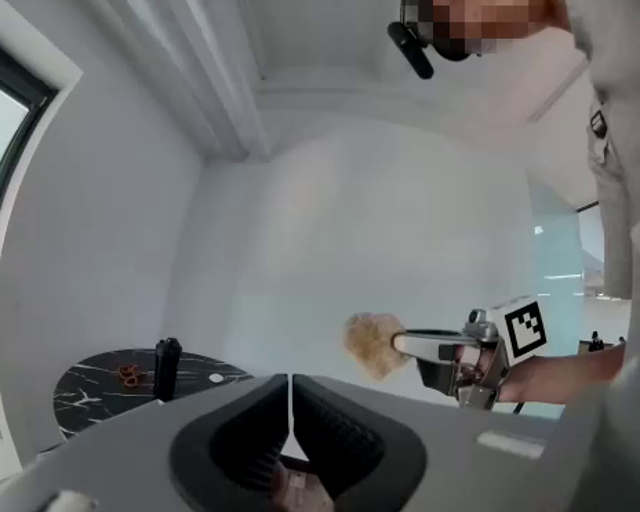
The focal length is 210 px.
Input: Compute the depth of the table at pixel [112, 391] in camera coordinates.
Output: 384 mm.
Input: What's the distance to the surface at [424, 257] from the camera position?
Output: 1155 mm.
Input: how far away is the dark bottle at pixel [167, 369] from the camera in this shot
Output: 505 mm.
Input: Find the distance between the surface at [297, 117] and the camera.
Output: 1421 mm.
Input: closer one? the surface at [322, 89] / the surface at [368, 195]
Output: The surface at [368, 195].
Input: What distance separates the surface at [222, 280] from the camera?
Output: 1197 mm.
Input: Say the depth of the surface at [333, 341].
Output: 1089 mm.
